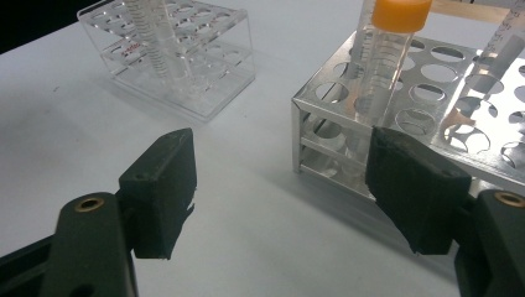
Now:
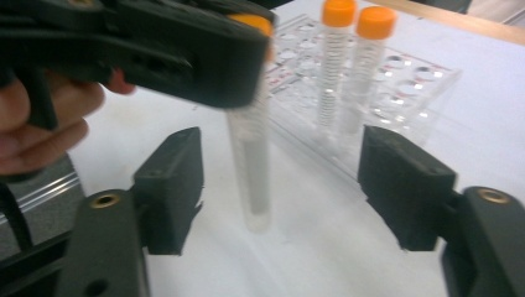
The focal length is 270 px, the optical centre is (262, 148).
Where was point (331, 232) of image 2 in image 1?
hidden
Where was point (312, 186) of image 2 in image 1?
[158, 129]
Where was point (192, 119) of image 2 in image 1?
[52, 97]
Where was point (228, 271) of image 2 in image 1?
hidden
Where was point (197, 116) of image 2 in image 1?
[57, 94]
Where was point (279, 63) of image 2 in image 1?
[107, 28]
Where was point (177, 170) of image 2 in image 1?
on the gripper
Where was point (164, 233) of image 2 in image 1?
on the gripper
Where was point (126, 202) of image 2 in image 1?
on the gripper
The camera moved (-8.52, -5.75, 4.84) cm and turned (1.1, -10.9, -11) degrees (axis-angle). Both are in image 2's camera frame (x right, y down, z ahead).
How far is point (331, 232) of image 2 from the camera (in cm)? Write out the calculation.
Match in image 1: hidden, so can't triangulate
Estimated depth ≈ 19.3 cm
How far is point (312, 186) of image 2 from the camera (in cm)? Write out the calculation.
Match in image 1: (158, 129)
Lens distortion: small
Without the rotation = (158, 129) rotated by (-1.1, 10.9, 11) degrees = (218, 121)
Parallax in x = 218 - 312 = -94 px
Pixels from centre = 218 - 262 = -44 px
Depth = (focal length * move right - pixels from centre * move ahead) / parallax = (270 * (-8.52) - (-44) * 4.84) / (-94) = (-2300.4 - (-212.96)) / (-94) = -2087.44 / (-94) = 22.2 cm
